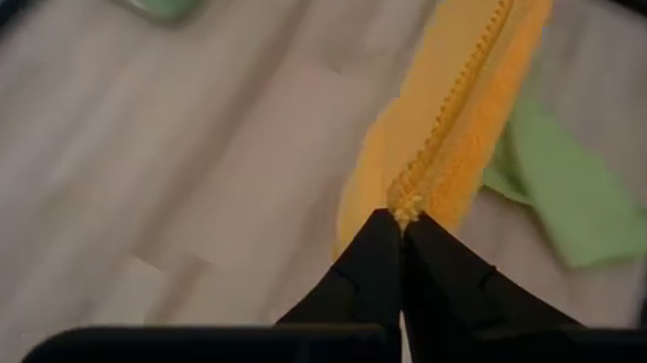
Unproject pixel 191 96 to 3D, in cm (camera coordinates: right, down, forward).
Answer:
(-13.9, -9.0, 51.0)

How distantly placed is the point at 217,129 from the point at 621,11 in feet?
1.688

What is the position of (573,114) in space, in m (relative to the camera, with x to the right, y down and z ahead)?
(0.287, -0.077, 0.524)

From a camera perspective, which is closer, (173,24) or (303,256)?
(303,256)

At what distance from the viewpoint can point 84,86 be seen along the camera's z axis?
508 mm

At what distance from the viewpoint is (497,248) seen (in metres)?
0.481

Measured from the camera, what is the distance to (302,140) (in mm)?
502

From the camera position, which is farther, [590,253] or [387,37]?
[387,37]

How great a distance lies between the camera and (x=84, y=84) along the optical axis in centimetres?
50.9

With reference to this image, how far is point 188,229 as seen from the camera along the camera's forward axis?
47.4 centimetres

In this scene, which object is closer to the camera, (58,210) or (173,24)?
(58,210)

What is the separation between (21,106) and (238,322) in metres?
0.311

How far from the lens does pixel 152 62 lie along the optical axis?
1.702 ft

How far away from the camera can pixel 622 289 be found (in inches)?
18.70

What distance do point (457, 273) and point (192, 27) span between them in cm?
52.2

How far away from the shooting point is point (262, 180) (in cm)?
49.0

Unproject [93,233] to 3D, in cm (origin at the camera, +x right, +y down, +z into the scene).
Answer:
(-21.6, 4.9, 47.0)

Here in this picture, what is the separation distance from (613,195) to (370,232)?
0.476m

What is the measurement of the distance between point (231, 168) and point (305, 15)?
0.198 meters

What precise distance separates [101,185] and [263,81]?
19.2cm

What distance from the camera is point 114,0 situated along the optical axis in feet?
1.761
